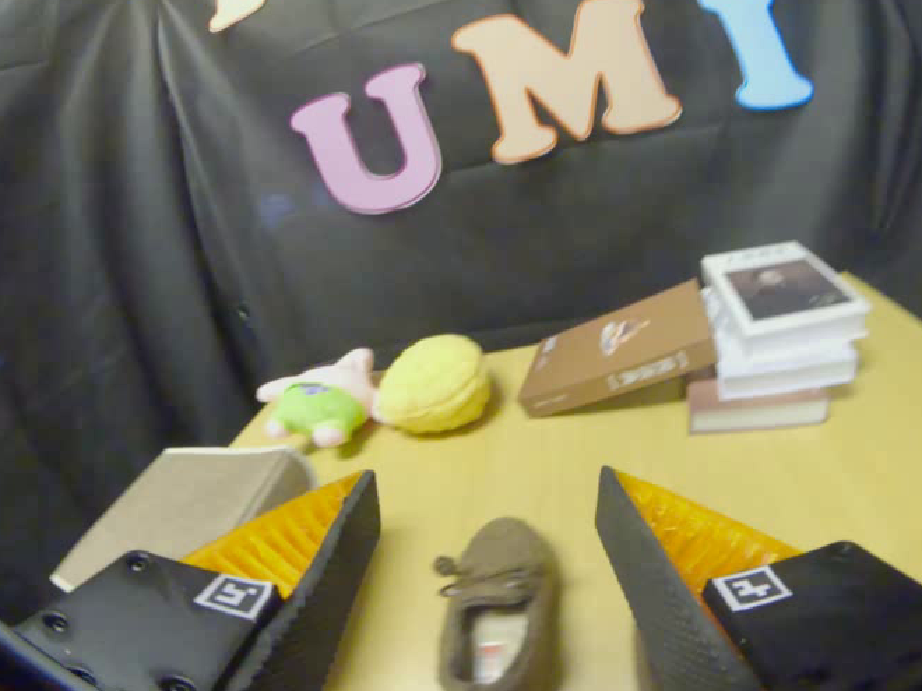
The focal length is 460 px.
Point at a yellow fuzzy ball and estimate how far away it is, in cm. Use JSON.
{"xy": [432, 399], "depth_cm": 58.1}
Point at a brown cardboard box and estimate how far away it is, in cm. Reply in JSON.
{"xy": [643, 344], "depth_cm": 57.2}
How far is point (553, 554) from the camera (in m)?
0.37
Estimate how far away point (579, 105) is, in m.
0.73
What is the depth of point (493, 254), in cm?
90.8
